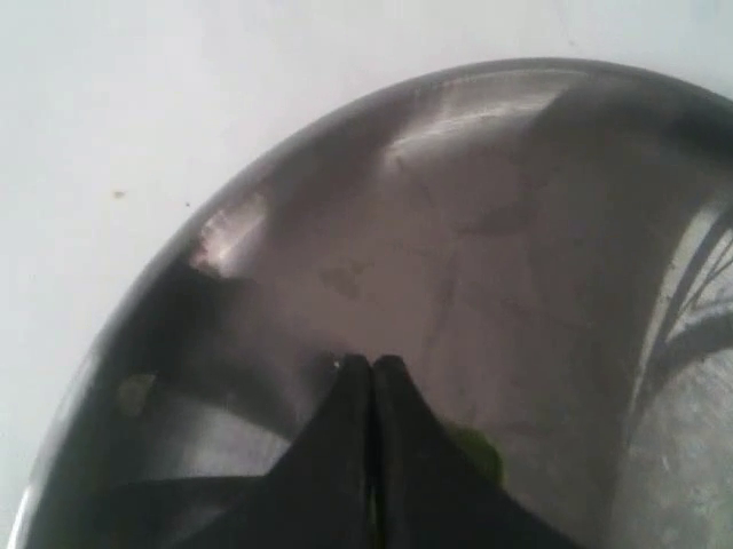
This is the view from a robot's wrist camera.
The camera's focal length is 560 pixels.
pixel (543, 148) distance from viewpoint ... 16.6 centimeters
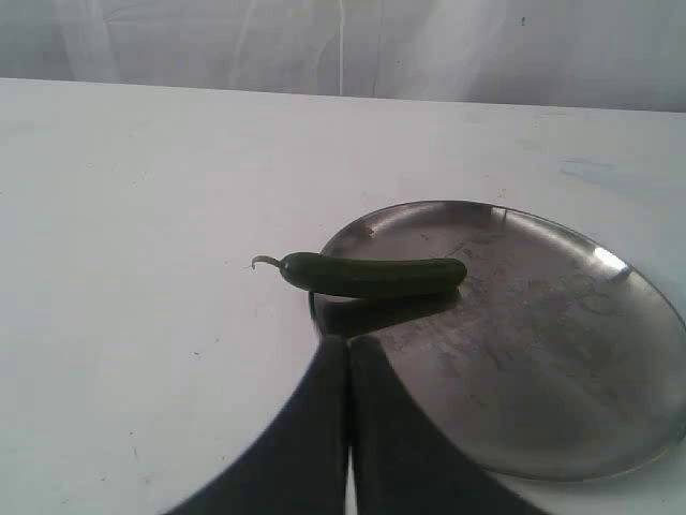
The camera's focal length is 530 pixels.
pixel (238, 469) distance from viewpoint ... 6.9 centimeters
